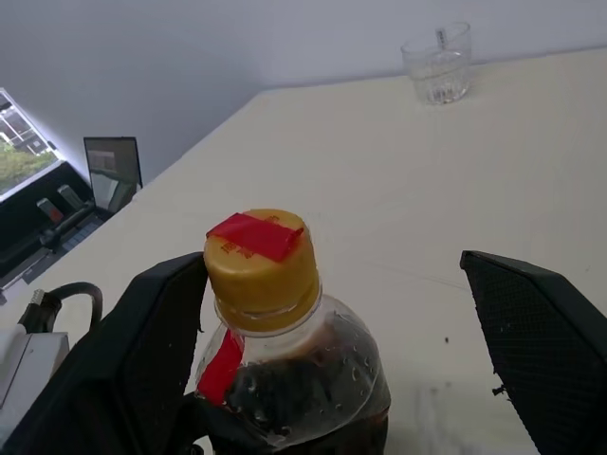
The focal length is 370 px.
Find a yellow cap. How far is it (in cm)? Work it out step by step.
Pixel: (264, 294)
Endpoints: (210, 282), (314, 259)
Span in pixels = sqrt((314 - 210)^2 + (282 - 259)^2) = 107 px
Real span: about 2.6 cm
Depth = focal length * real span / span in pixels = 370 * 2.6 / 107 = 9.0 cm
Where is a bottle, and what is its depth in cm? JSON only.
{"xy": [291, 365], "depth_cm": 10.2}
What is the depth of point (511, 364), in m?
0.081
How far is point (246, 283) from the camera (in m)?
0.085
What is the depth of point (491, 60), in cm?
48.9
